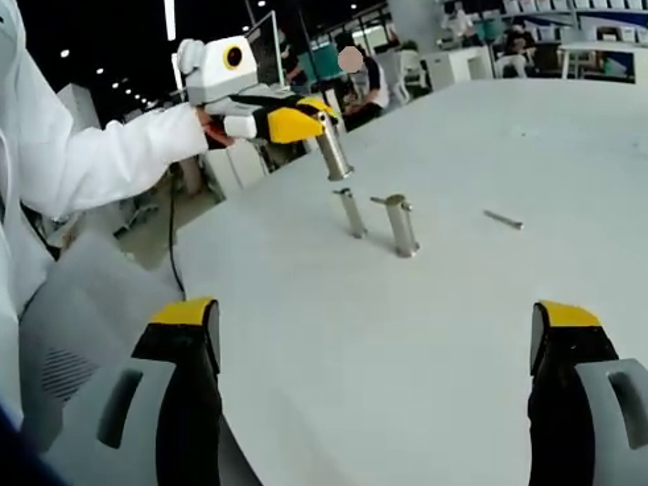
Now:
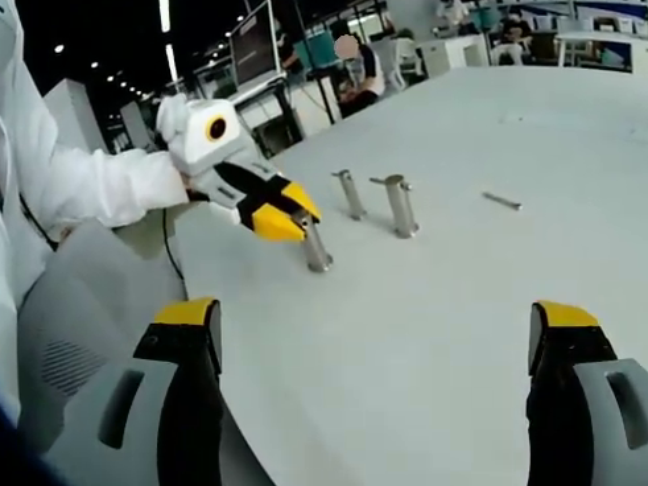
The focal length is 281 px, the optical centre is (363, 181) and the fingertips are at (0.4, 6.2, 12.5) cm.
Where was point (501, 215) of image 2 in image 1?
[503, 233]
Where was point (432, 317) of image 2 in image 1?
[431, 337]
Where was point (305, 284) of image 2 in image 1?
[305, 298]
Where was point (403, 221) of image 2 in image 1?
[403, 240]
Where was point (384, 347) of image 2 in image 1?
[383, 365]
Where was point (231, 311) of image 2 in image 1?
[229, 318]
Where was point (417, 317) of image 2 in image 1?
[416, 337]
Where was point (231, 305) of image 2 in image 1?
[229, 312]
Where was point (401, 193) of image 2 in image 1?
[402, 213]
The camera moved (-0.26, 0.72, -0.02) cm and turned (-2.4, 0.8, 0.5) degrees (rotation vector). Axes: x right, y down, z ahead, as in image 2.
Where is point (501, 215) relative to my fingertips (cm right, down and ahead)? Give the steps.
Same point in image 1: (503, 233)
Lens distortion: too large to triangulate
Depth ~ 26.7 cm
Right of the camera ~ 14.5 cm
Down from the camera ~ 3.5 cm
From the fingertips = (right, down, depth) - fingertips = (14.5, 3.5, 26.7) - (0.4, 6.2, 12.5) = (14.1, -2.7, 14.2) cm
Between the fingers? no
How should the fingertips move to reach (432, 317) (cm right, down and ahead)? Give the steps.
Same point in image 1: (431, 337)
Lens distortion: too large to triangulate
Depth ~ 19.2 cm
Right of the camera ~ 5.3 cm
Down from the camera ~ 10.4 cm
From the fingertips = (right, down, depth) - fingertips = (5.3, 10.4, 19.2) - (0.4, 6.2, 12.5) = (4.9, 4.2, 6.7) cm
Between the fingers? no
